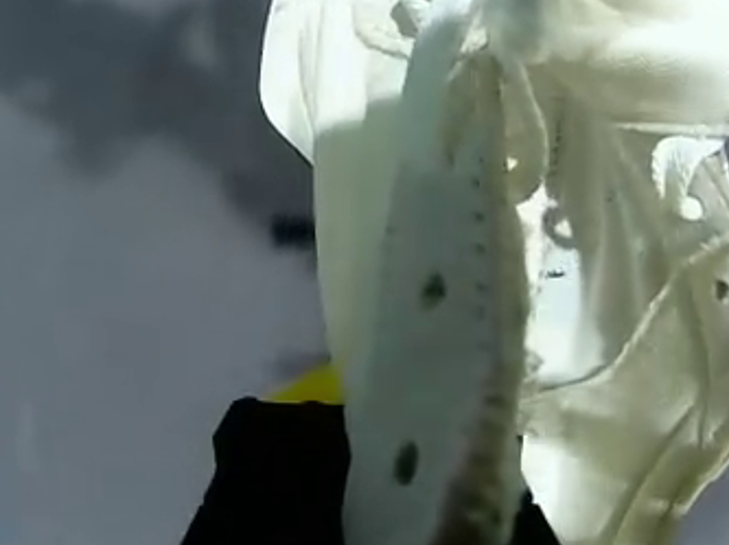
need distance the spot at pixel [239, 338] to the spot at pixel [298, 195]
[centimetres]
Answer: 9 centimeters
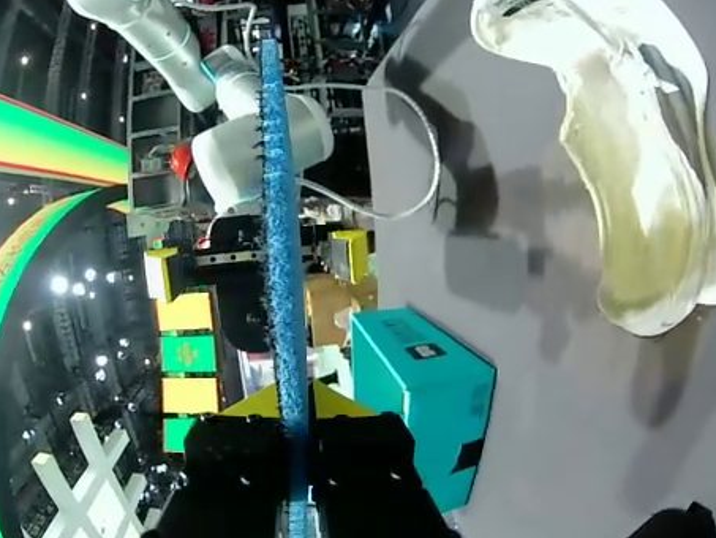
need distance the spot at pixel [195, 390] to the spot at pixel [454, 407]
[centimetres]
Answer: 740 centimeters
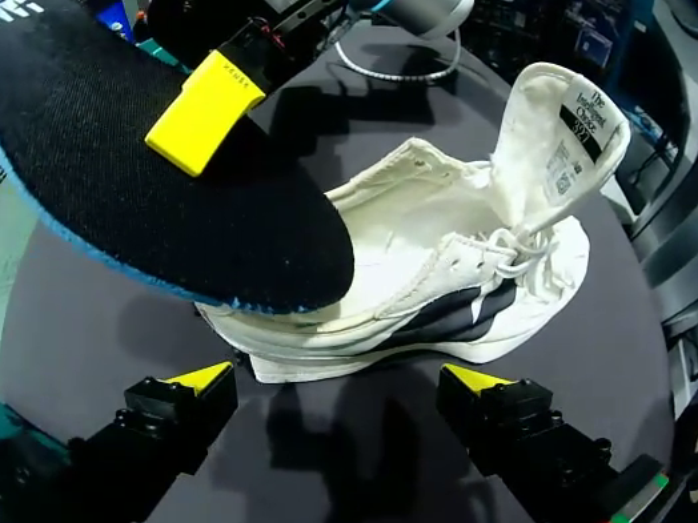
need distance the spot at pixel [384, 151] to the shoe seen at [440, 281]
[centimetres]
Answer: 23 centimeters
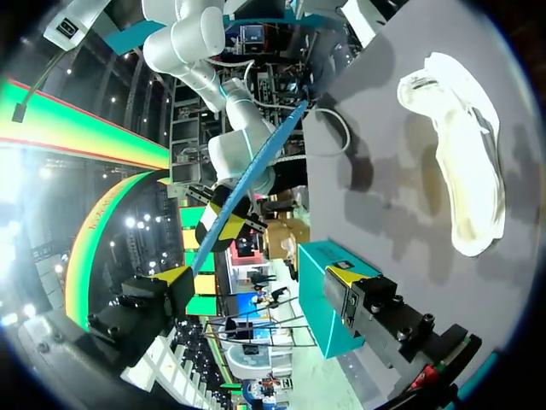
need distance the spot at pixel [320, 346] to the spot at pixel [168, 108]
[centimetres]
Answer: 731 centimeters
